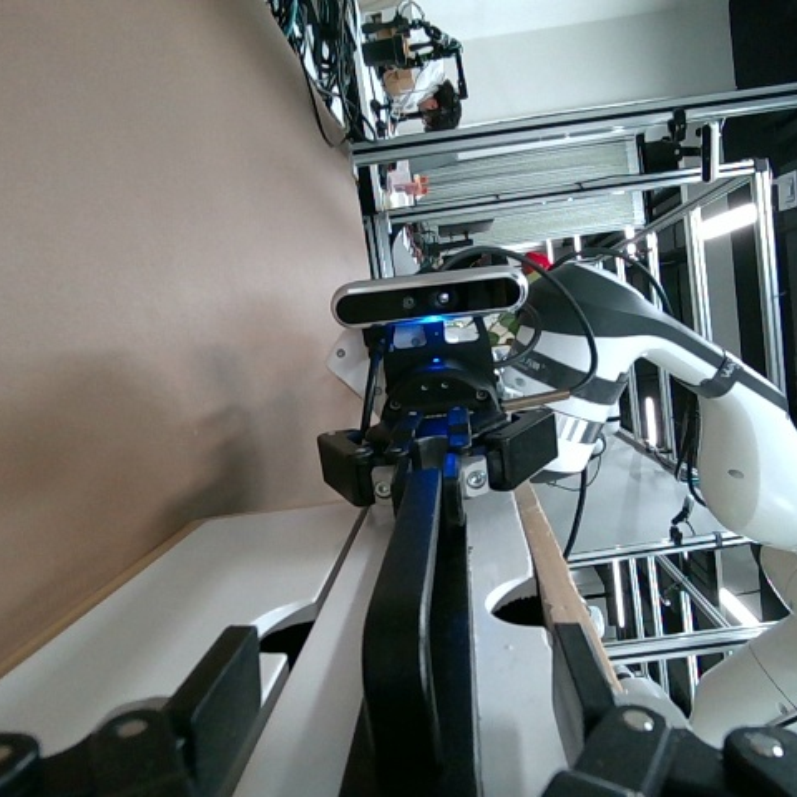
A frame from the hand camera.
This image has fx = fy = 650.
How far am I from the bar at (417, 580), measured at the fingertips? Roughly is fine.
Close to 2 centimetres.
